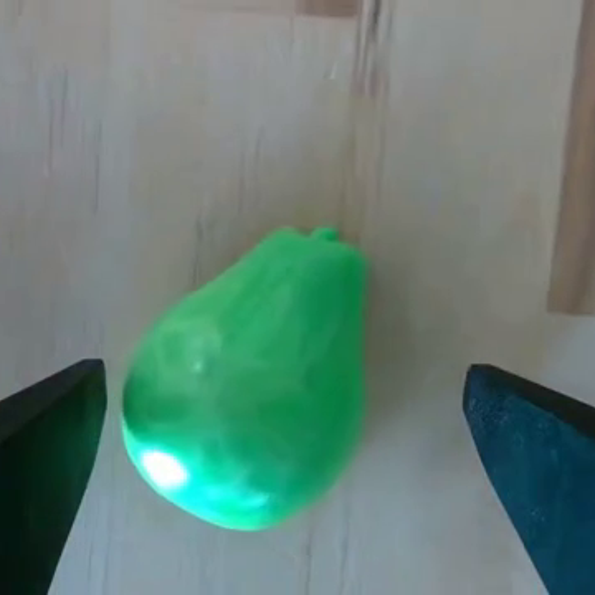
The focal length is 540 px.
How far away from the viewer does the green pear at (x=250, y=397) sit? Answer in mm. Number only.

89

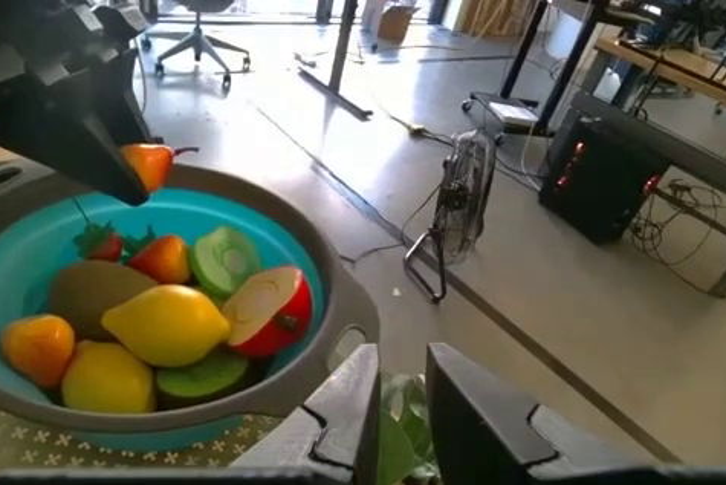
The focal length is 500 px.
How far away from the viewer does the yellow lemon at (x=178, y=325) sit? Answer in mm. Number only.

250

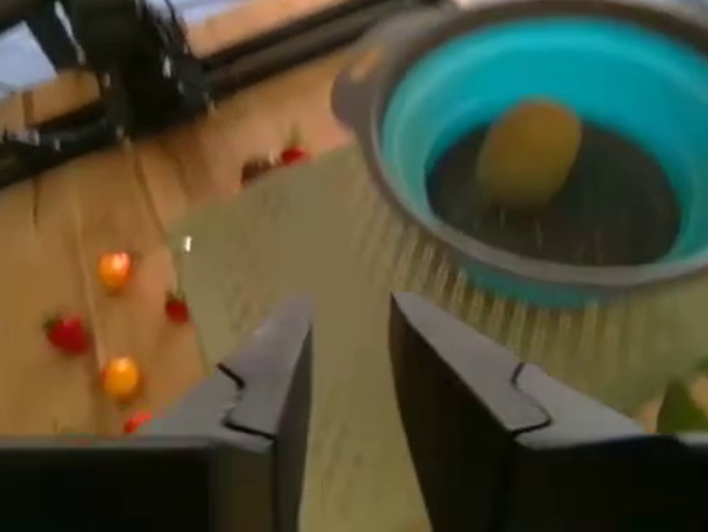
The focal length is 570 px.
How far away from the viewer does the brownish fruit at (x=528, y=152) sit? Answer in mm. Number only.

308

